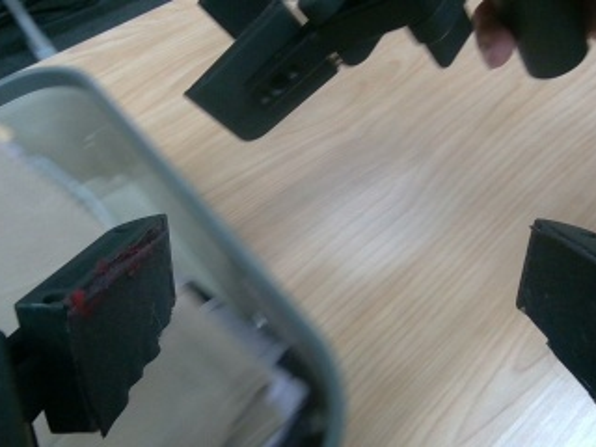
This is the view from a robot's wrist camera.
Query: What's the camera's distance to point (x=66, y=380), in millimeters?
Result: 64 mm
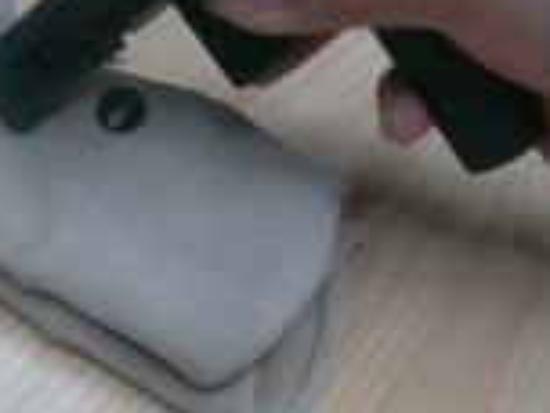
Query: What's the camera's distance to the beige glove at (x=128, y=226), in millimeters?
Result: 202 mm
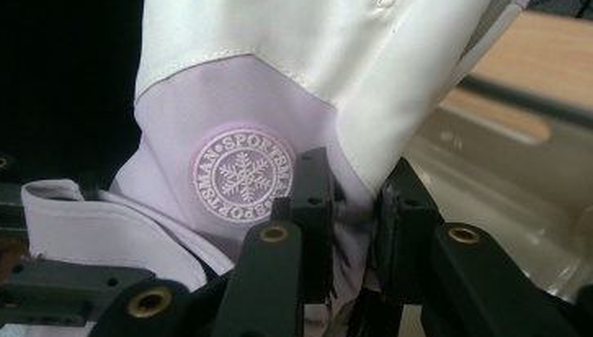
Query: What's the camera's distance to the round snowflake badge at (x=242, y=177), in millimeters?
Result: 103 mm
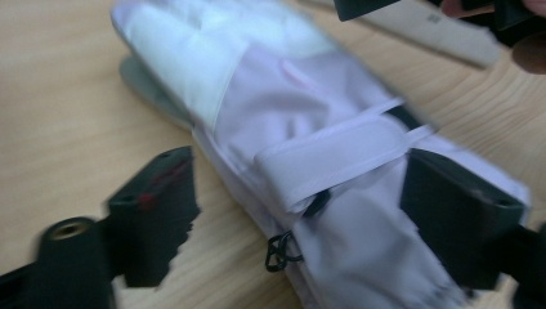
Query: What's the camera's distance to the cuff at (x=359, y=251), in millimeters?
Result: 131 mm
